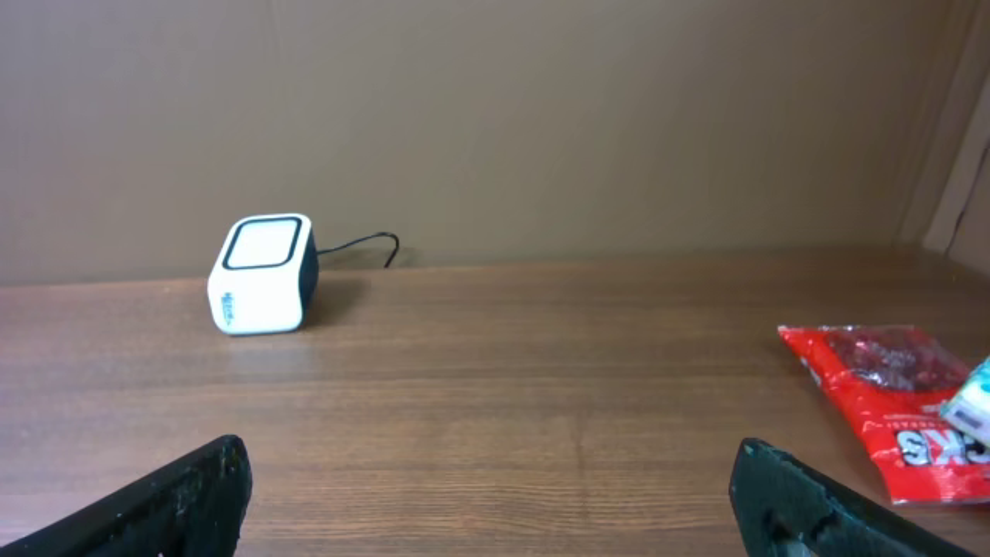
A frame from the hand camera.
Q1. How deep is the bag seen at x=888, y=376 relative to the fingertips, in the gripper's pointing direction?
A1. 8.7 in along the approach axis.

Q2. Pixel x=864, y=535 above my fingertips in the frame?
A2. No.

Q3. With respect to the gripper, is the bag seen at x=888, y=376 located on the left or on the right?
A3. From what I can see, right.

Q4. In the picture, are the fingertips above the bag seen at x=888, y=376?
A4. No.

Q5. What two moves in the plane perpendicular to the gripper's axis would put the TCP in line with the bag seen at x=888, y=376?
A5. The gripper should go 11.0 in to the right and 5.5 in down.

